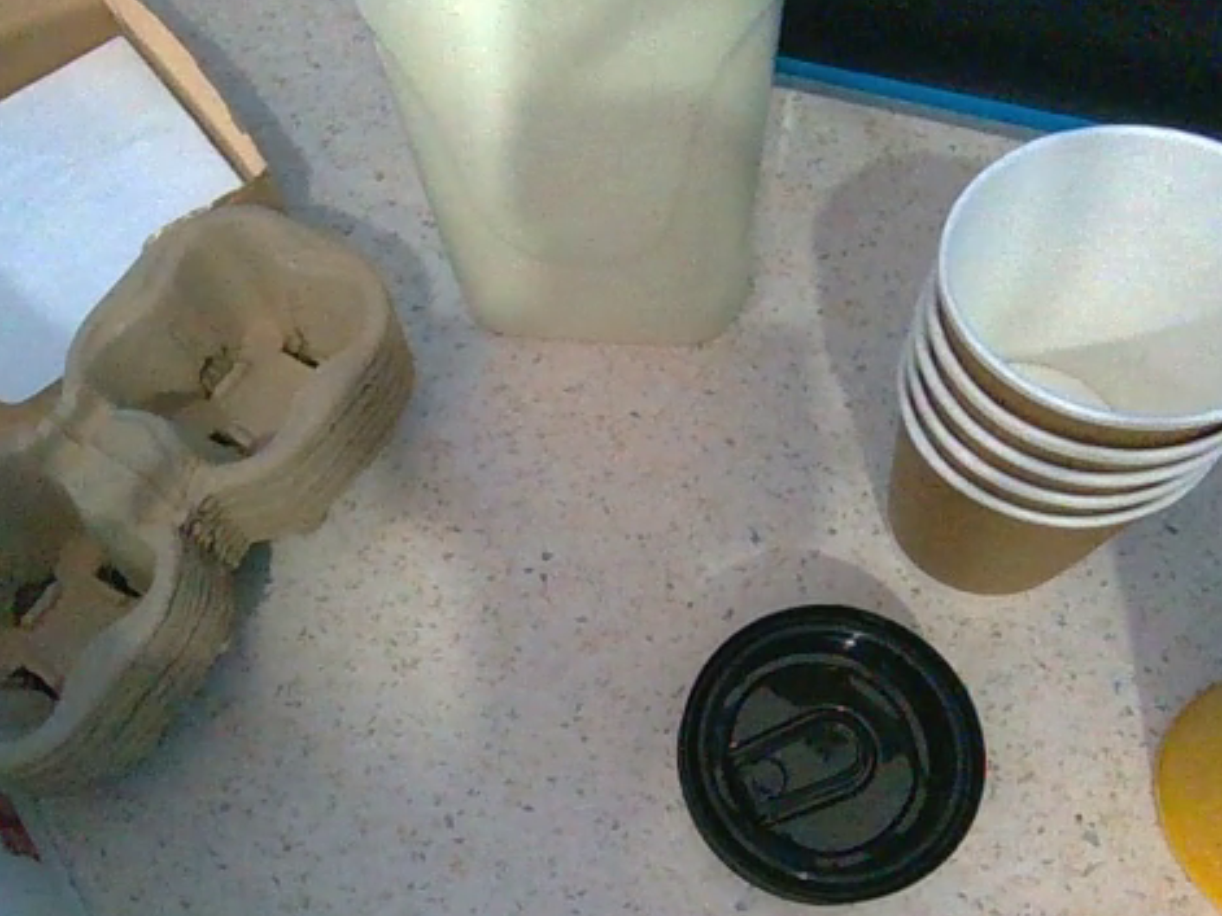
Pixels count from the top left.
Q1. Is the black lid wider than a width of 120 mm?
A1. no

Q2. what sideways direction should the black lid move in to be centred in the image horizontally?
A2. left

